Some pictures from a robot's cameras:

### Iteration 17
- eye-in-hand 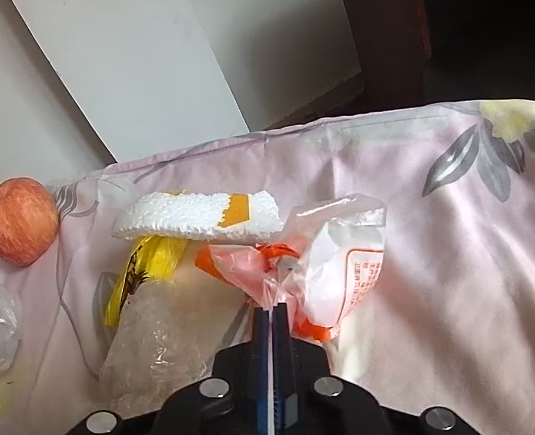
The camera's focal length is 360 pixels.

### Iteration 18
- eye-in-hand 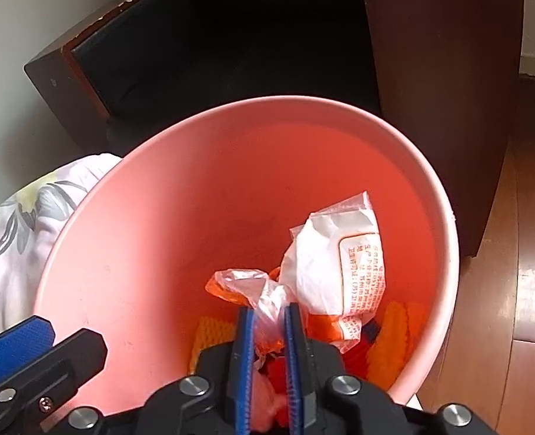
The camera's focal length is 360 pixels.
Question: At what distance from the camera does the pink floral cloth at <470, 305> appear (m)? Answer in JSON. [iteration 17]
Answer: {"estimate_m": 0.136}

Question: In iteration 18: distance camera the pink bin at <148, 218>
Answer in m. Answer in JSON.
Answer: {"estimate_m": 0.259}

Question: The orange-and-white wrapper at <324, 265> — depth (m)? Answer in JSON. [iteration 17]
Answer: {"estimate_m": 0.137}

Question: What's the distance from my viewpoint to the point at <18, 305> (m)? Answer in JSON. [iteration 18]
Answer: {"estimate_m": 0.226}

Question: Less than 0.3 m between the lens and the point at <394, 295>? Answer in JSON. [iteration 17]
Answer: {"estimate": true}

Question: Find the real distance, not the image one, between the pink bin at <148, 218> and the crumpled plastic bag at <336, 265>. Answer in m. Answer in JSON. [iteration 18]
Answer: {"estimate_m": 0.172}

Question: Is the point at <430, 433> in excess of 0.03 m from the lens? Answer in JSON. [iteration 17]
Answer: {"estimate": true}

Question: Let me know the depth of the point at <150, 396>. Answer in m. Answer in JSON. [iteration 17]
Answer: {"estimate_m": 0.134}

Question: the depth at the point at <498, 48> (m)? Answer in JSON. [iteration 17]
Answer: {"estimate_m": 0.502}

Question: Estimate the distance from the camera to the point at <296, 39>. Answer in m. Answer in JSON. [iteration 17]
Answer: {"estimate_m": 0.992}

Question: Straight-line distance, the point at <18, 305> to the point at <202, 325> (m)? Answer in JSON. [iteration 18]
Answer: {"estimate_m": 0.162}

